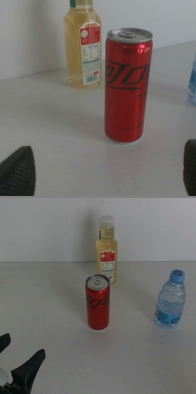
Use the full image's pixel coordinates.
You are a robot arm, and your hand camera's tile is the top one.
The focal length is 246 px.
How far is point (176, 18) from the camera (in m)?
0.687
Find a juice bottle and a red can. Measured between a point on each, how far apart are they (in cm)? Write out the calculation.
Juice bottle: pixel (82, 46), depth ≈ 44.5 cm
Red can: pixel (127, 84), depth ≈ 29.3 cm
Difference in the image plane ≈ 10.2 cm
Depth difference = 44.5 - 29.3 = 15.2 cm
Total distance = √(difference in the image plane² + depth difference²) = √(10.2² + 15.2²) = 18.3 cm
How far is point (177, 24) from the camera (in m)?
0.701
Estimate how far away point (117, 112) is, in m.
0.318
